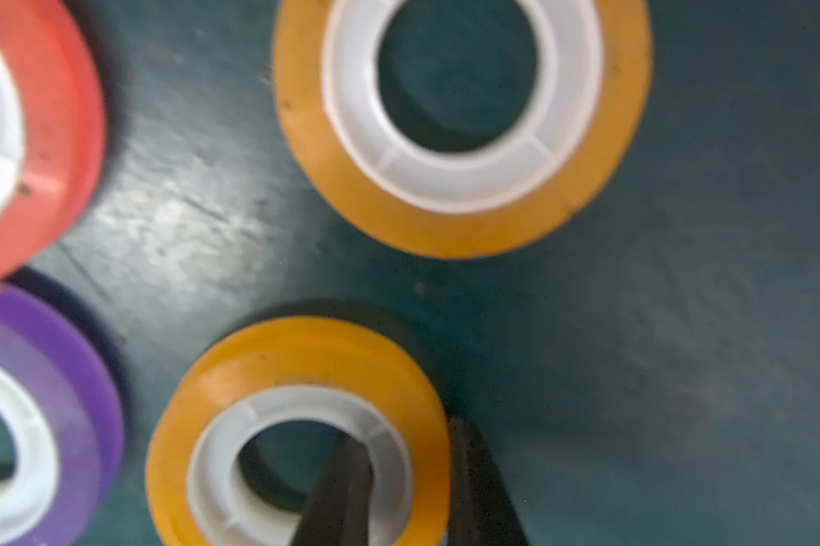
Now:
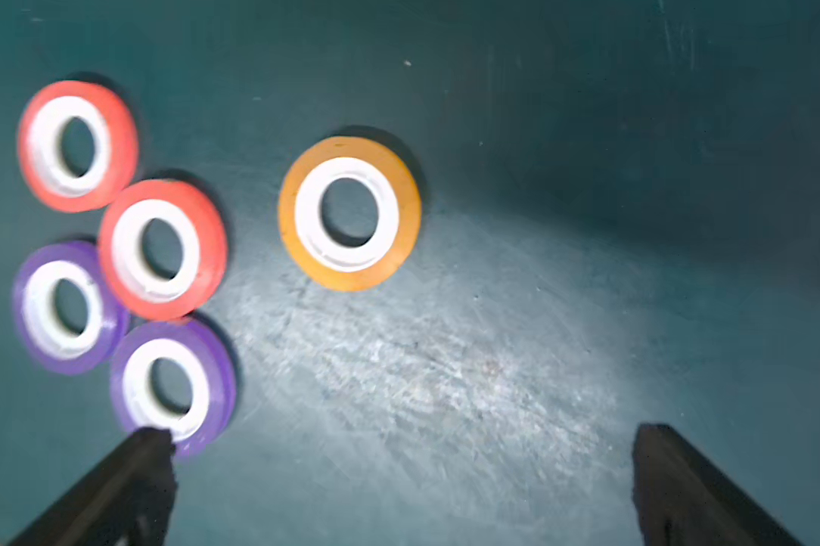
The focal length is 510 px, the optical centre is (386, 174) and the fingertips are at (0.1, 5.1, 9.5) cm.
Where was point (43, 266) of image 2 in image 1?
out of view
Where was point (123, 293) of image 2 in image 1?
out of view
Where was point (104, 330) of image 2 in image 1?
out of view
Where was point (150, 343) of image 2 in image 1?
out of view
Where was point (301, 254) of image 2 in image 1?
[325, 155]
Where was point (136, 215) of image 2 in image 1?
out of view
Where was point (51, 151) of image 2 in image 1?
out of view
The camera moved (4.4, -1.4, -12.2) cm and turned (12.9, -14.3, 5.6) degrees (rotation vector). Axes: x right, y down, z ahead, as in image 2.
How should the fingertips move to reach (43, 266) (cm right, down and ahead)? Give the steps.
Same point in image 1: out of view, so can't triangulate
Depth ≈ 22.3 cm
Right of the camera ≈ -15.1 cm
Down from the camera ≈ 3.8 cm
Offset = (right, down, depth) − fingertips = (-15.1, 3.8, 22.3) − (0.1, 5.1, 9.5) = (-15.2, -1.3, 12.8) cm
Between the fingers? no
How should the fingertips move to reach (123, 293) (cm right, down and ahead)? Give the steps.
Same point in image 1: out of view, so can't triangulate
Depth ≈ 21.4 cm
Right of the camera ≈ -11.1 cm
Down from the camera ≈ 4.7 cm
Offset = (right, down, depth) − fingertips = (-11.1, 4.7, 21.4) − (0.1, 5.1, 9.5) = (-11.2, -0.4, 11.9) cm
Between the fingers? no
